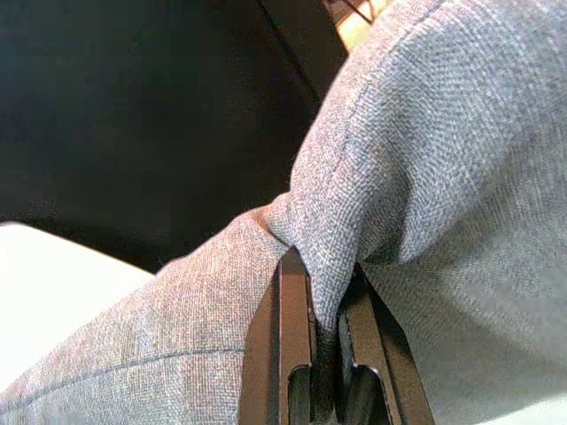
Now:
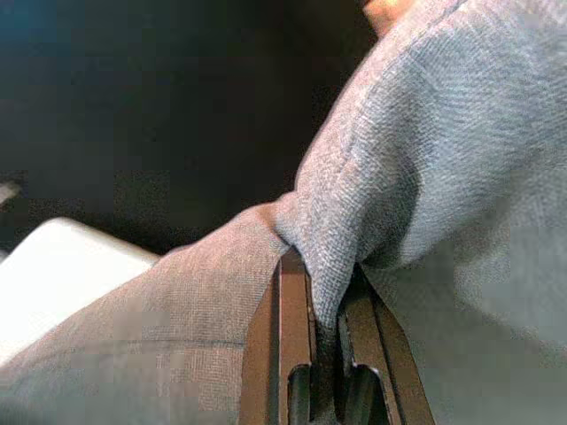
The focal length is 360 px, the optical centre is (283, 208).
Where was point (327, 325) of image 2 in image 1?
moved
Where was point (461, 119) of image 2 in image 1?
moved
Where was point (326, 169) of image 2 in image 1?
moved
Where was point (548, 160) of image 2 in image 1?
moved
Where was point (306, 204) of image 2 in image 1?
moved
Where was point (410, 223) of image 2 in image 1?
moved
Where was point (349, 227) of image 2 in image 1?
moved
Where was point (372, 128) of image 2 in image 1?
moved
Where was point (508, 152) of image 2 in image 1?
moved
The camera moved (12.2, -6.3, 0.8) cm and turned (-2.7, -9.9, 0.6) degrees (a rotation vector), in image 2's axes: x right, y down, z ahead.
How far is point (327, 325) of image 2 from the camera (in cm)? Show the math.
In image 1: it moved, so can't triangulate
Estimated depth ≈ 7.8 cm
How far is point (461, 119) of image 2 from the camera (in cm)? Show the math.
In image 1: it moved, so can't triangulate
Estimated depth ≈ 7.0 cm
